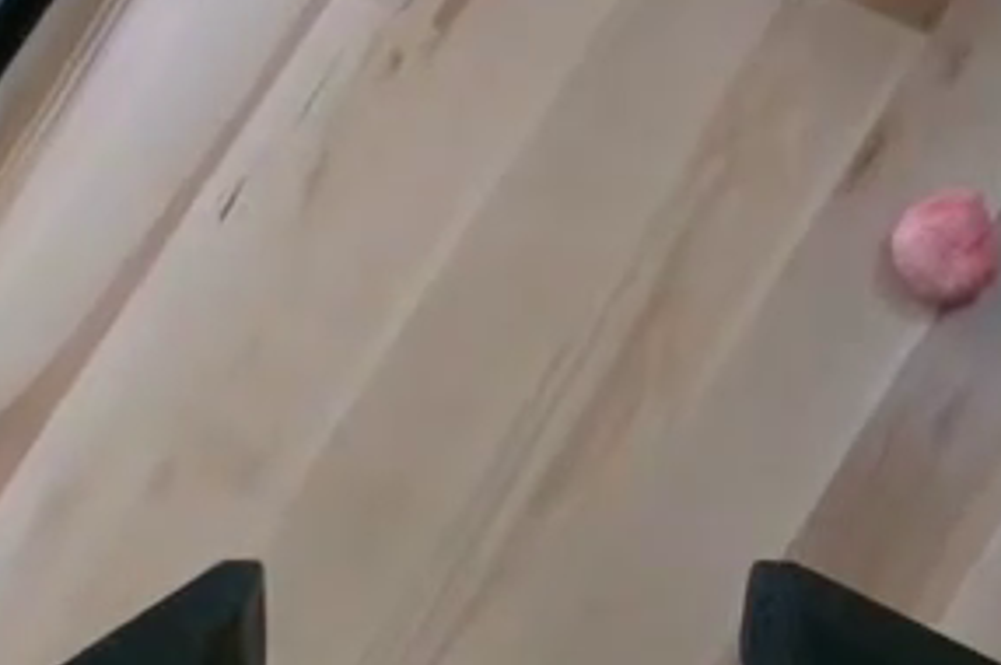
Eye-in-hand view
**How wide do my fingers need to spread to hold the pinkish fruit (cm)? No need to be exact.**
3

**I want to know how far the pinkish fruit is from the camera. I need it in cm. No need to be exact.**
31

